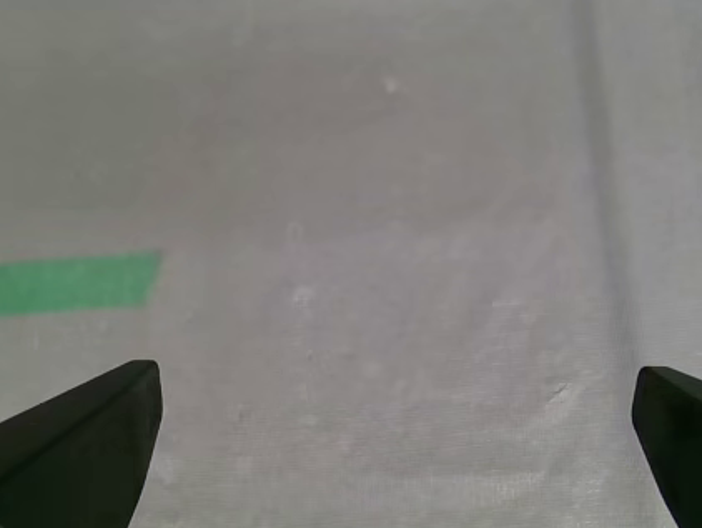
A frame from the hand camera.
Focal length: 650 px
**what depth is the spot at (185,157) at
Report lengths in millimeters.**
That's 236 mm.

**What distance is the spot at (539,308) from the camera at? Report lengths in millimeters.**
I'd say 228 mm.

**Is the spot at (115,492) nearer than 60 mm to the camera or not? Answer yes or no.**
no

